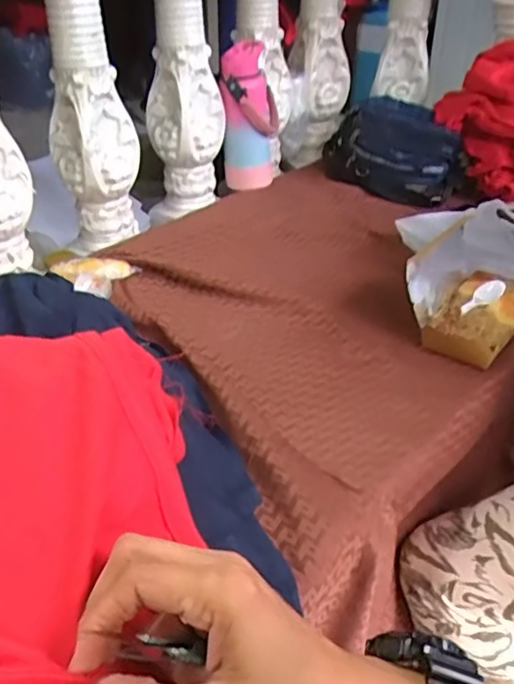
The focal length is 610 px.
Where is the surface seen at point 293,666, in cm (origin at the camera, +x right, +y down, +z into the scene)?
(1.5, 13.2, 25.2)

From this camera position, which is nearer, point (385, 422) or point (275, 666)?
point (275, 666)

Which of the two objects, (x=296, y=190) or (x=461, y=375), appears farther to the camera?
(x=296, y=190)

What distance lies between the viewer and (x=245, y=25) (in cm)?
117.0

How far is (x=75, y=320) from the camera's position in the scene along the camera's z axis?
471mm

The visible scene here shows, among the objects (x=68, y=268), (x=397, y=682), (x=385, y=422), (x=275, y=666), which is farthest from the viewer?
(x=68, y=268)

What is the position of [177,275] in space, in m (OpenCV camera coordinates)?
(-0.124, -0.104, 0.947)

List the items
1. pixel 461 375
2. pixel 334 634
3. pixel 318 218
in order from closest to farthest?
1. pixel 334 634
2. pixel 461 375
3. pixel 318 218

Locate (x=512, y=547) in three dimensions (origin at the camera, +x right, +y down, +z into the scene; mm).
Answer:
(304, 244, 739)

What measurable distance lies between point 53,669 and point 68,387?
0.478 feet

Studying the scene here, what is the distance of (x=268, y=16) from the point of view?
1150 millimetres

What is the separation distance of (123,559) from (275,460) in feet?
1.197

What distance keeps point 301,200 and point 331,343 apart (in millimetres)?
407

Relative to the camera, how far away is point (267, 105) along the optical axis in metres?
1.136

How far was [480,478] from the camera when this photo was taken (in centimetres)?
107.3

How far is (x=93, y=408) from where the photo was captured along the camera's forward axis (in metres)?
0.343

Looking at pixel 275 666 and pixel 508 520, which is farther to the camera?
pixel 508 520

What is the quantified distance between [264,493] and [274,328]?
309 millimetres

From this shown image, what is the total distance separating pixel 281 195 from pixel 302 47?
36.3 centimetres

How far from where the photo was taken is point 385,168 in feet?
3.898

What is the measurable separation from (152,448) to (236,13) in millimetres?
1081

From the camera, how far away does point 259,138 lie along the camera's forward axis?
1168 mm

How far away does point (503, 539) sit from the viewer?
744mm
